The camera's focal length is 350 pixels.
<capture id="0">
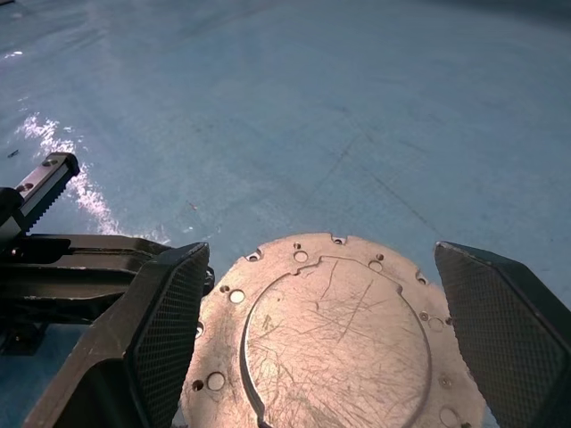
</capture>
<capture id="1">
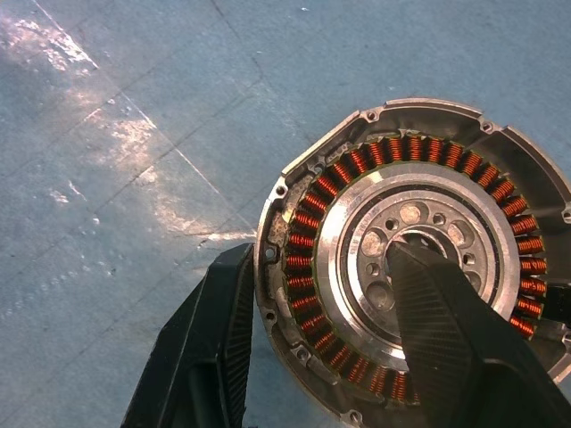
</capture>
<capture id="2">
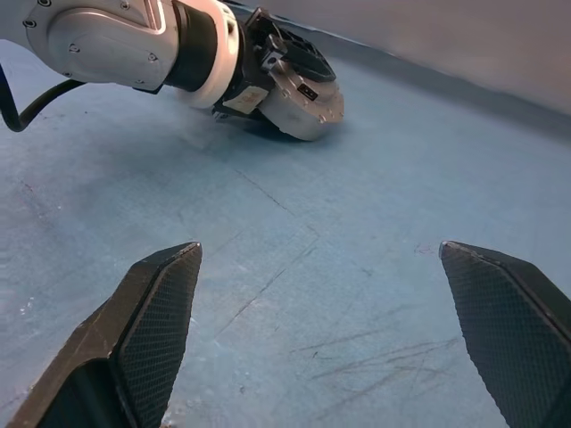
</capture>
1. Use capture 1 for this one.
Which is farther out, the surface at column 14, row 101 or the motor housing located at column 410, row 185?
surface at column 14, row 101
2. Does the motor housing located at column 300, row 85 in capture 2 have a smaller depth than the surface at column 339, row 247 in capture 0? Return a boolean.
False
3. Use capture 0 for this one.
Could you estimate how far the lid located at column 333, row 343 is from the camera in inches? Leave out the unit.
3.9
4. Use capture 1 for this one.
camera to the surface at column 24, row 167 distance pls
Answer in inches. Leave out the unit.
5.4
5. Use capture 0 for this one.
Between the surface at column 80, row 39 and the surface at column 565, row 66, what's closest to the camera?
surface at column 565, row 66
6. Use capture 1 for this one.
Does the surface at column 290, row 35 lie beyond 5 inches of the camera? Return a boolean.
True
